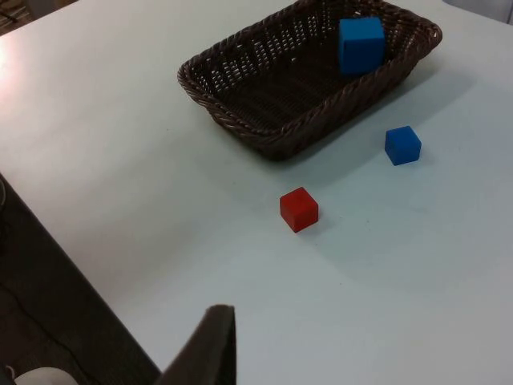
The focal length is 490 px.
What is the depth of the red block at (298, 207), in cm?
50.3
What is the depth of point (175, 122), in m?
0.639
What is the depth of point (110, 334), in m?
1.277
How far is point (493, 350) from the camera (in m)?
0.398
